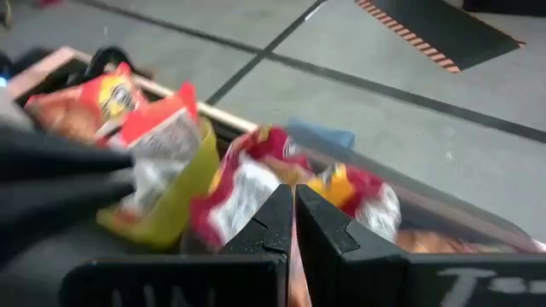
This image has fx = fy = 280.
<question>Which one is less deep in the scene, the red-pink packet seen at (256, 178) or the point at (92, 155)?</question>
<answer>the point at (92, 155)</answer>
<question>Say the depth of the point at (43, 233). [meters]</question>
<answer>0.107 m</answer>
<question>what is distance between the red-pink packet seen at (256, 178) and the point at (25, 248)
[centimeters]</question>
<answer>11.6 cm</answer>
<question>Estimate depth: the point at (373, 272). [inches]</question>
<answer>1.7 in</answer>
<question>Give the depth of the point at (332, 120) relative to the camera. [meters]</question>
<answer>1.480 m</answer>
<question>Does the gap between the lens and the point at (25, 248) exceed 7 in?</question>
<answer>no</answer>
